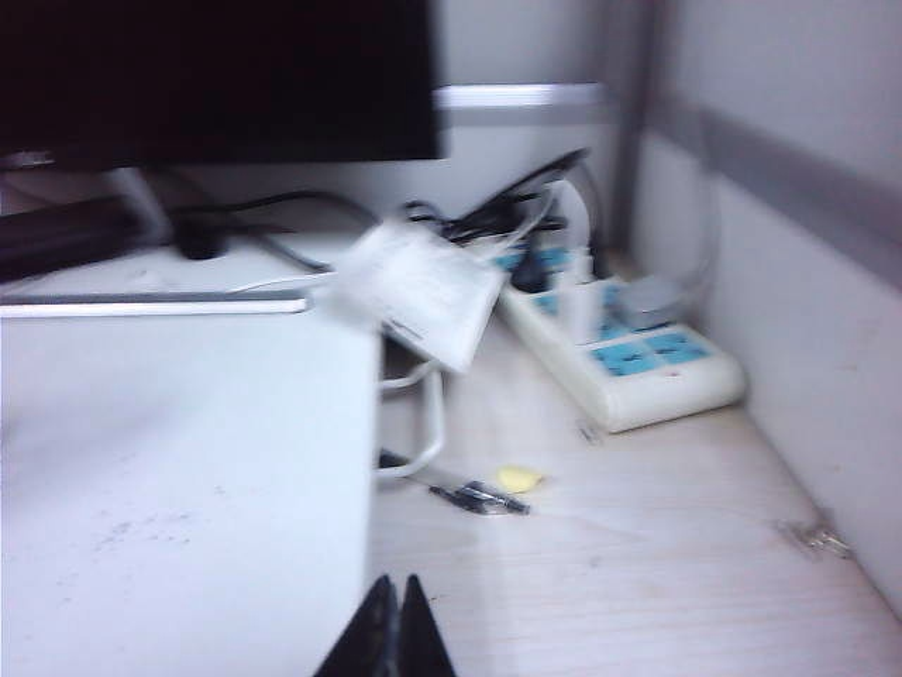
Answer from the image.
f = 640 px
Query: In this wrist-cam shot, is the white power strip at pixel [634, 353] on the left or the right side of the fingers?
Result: Right, judging by the image.
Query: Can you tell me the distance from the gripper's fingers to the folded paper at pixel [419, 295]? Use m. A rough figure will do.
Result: Around 0.36 metres to the folded paper at pixel [419, 295].
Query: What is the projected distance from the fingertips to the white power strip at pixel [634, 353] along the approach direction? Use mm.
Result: Looks like 303 millimetres.
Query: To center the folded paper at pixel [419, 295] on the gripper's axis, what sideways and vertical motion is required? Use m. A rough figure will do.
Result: The alignment correction needed for the folded paper at pixel [419, 295] in the gripper frame is 0.03 metres to the left and 0.13 metres down.
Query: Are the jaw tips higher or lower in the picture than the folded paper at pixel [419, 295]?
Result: The jaw tips are lower in the picture.
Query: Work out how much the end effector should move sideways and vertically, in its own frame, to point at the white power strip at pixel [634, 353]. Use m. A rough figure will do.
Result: In the tool frame, pointing the fingers straight at the white power strip at pixel [634, 353] calls for a shift of 0.12 metres to the right and 0.15 metres down.
